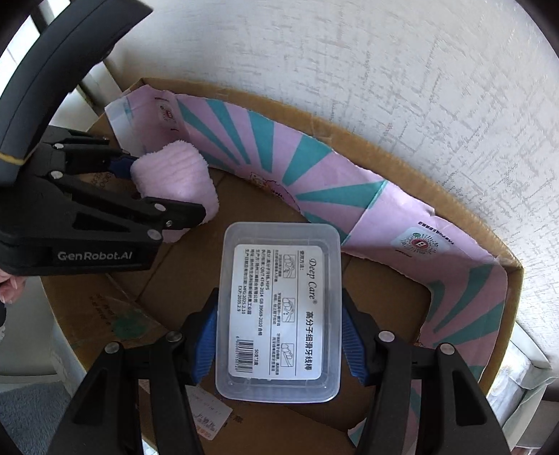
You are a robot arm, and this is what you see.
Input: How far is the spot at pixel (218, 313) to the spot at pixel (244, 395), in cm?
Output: 4 cm
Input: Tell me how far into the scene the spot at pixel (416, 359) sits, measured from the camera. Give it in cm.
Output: 6 cm
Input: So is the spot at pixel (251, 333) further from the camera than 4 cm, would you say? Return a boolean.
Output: true
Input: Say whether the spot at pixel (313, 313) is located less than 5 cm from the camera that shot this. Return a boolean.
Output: false
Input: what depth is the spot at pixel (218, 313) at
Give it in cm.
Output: 9 cm
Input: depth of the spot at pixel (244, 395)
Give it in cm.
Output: 7 cm
